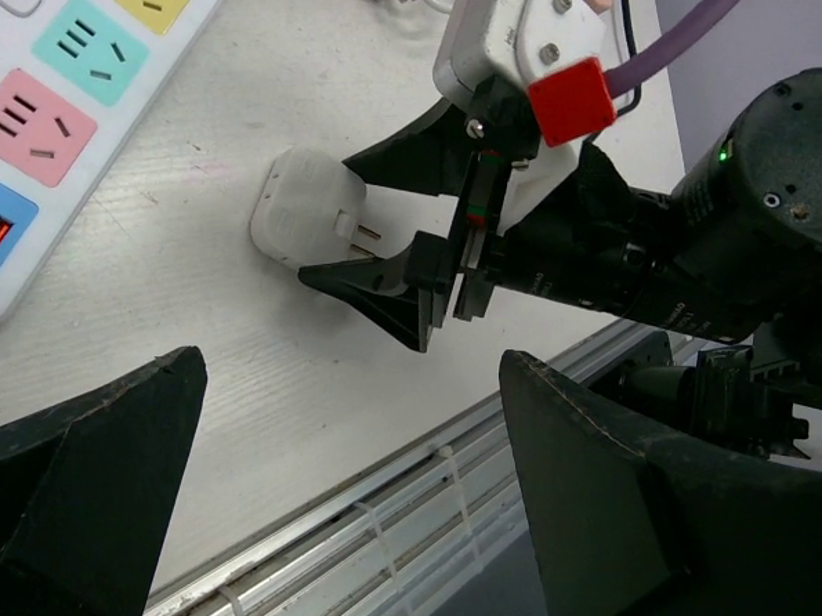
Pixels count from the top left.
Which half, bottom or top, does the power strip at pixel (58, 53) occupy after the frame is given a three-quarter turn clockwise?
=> bottom
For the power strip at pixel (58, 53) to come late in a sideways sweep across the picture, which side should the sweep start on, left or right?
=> right
